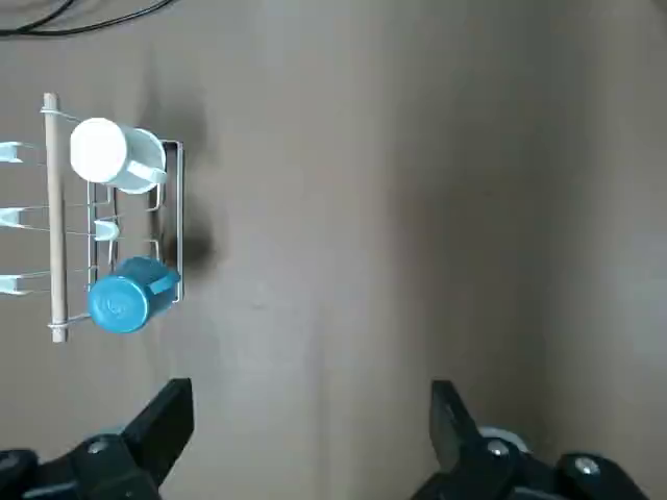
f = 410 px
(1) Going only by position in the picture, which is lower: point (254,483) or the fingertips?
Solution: Point (254,483).
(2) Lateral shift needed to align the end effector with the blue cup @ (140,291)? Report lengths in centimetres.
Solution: 20.1 cm left.
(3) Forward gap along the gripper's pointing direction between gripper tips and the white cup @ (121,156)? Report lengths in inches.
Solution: Around 10.5 in.
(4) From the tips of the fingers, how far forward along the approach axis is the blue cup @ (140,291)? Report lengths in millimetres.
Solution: Around 262 mm.
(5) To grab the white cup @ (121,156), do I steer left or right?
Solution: Left.
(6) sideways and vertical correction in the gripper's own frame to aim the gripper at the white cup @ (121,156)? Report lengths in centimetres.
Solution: 21.4 cm left, 11.8 cm up.
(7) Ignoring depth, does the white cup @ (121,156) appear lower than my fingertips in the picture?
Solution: No.
